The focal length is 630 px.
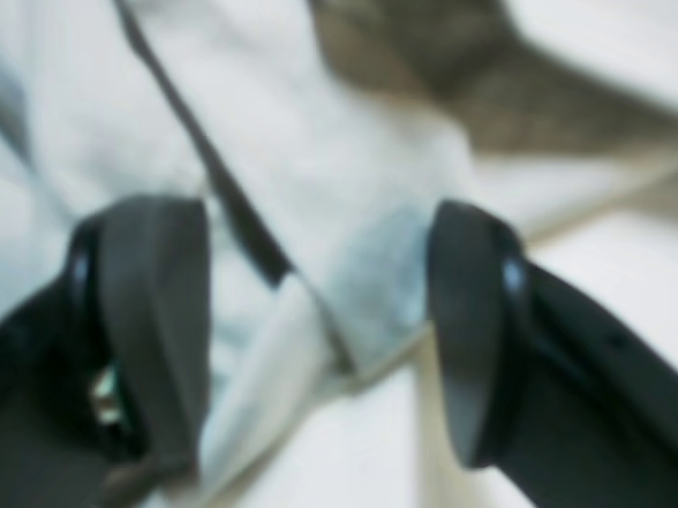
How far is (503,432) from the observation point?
88 mm

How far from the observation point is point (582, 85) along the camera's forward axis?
0.425ft

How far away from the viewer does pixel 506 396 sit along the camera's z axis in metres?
0.09

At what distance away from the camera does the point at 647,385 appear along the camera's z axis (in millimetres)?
69

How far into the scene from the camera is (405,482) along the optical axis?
12.6 centimetres
